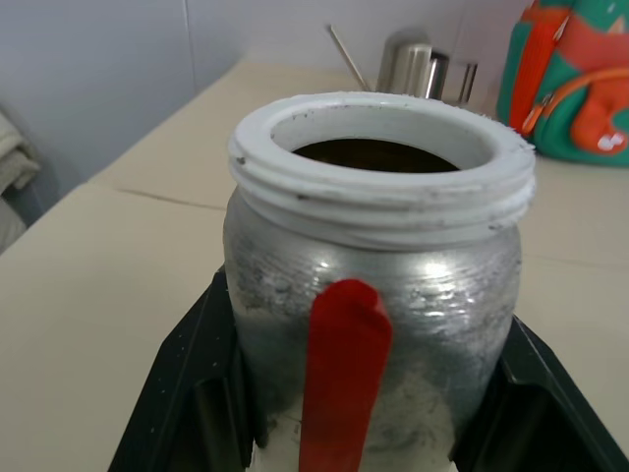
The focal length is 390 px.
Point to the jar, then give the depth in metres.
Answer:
(374, 286), 0.053 metres

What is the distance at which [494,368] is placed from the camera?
63 millimetres

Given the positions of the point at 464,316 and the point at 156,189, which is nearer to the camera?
the point at 464,316

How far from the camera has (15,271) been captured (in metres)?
0.243

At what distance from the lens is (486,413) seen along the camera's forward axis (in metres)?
0.063

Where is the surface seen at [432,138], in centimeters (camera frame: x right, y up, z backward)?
(2.0, 1.7, -6.7)

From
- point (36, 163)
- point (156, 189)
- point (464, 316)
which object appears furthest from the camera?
point (36, 163)

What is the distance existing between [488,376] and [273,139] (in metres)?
0.050

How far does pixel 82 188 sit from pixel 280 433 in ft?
1.096

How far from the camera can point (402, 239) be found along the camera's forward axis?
0.052 metres

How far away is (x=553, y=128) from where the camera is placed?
1.269ft

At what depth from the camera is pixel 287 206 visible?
0.172ft

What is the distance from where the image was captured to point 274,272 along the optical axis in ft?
0.181

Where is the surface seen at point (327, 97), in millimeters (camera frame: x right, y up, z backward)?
(2, 24, -67)

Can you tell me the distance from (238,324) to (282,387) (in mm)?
12

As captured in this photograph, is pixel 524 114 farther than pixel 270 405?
Yes

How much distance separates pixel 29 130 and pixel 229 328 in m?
0.932

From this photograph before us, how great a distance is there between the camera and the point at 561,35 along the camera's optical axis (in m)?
0.369
